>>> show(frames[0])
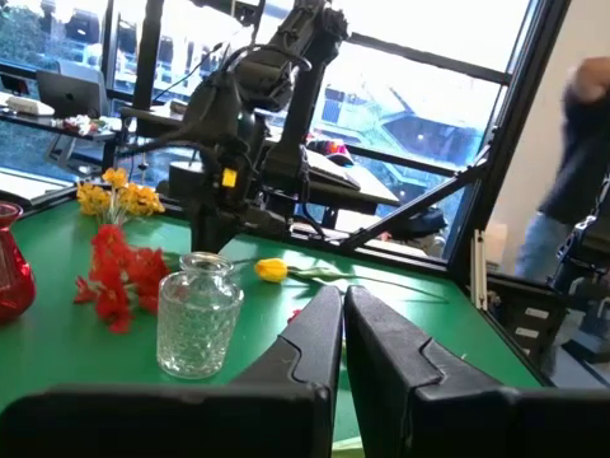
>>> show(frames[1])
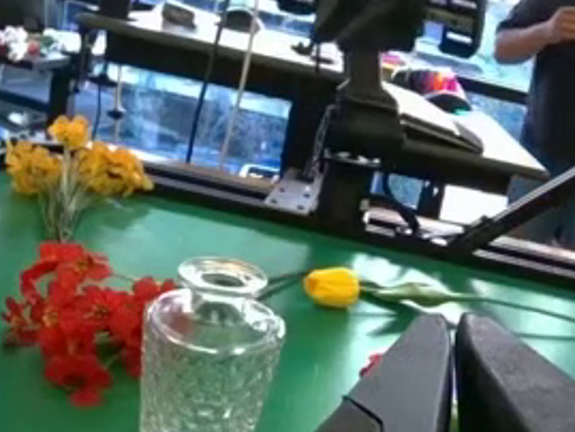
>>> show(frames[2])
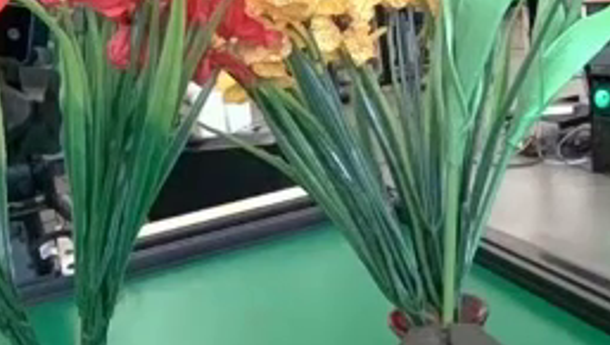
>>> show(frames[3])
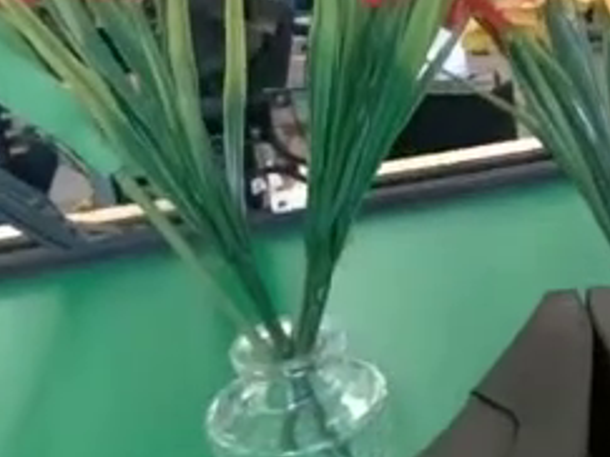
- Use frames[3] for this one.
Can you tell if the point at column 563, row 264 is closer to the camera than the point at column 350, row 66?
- no
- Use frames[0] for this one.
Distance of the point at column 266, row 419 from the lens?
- 3.4 cm
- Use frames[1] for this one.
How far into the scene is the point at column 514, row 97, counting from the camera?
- 313.3 cm
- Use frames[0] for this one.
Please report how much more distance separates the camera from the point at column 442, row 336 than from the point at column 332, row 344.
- 49.4 cm
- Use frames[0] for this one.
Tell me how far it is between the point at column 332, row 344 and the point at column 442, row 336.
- 54.4 cm
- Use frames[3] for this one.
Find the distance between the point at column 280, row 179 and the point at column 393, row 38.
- 52.0 cm
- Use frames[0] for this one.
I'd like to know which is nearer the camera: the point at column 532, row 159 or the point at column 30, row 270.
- the point at column 30, row 270
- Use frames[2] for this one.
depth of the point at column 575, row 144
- 432.7 cm
